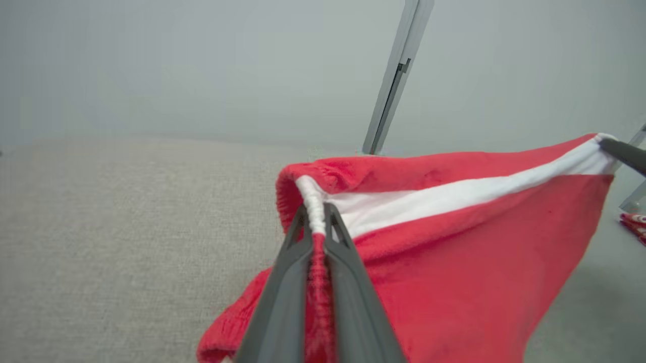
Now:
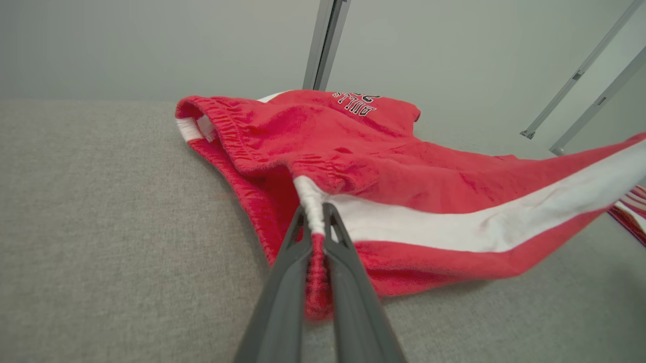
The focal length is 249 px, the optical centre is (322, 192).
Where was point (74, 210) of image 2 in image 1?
[248, 201]
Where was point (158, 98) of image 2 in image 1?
[258, 143]
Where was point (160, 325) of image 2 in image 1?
hidden
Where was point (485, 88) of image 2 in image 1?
[542, 139]
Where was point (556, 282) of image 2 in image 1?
[577, 294]
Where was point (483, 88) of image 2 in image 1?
[540, 139]
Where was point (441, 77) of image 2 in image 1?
[494, 129]
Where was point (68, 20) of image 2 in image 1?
[211, 89]
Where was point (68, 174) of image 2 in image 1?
[239, 183]
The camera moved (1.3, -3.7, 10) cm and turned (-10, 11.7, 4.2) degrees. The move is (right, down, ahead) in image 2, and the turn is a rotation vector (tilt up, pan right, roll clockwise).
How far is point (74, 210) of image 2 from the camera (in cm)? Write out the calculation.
In image 1: (248, 201)
Lens distortion: too large to triangulate
Depth by eye ~ 13.7 cm
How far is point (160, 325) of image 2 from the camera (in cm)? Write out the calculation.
In image 1: hidden, so can't triangulate
Depth by eye ~ 10.8 cm
